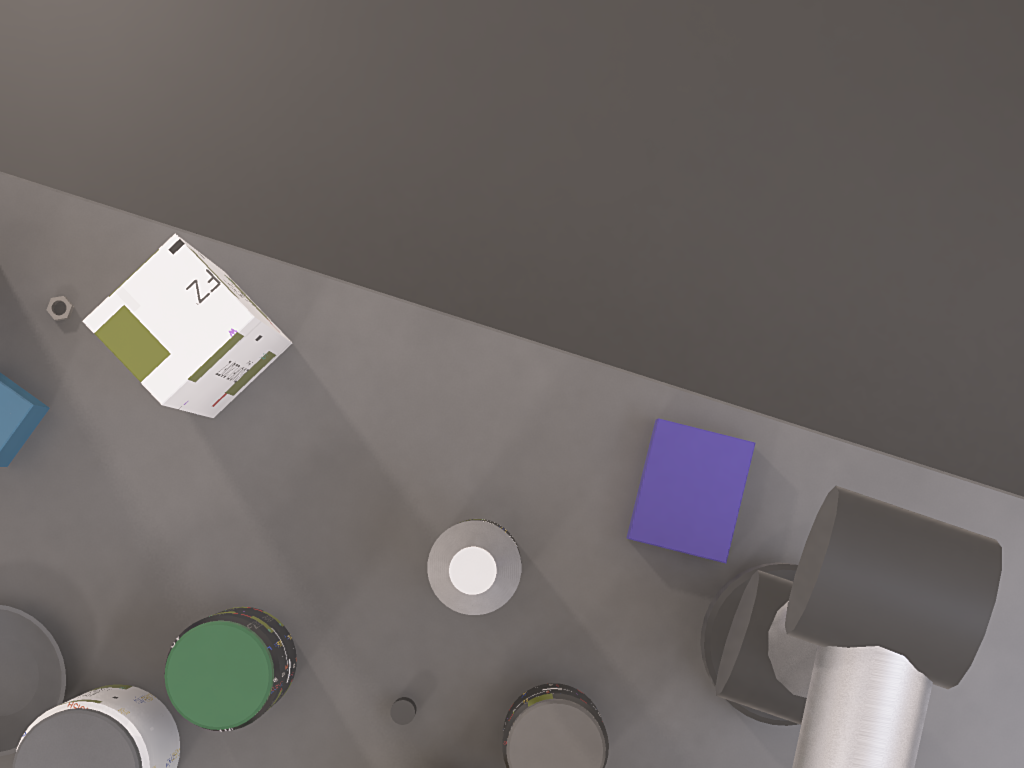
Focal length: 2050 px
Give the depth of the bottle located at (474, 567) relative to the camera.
1.29 m
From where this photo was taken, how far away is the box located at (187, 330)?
1.26 m
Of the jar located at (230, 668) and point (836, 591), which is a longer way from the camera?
the jar located at (230, 668)
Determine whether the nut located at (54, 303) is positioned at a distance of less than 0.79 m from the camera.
no
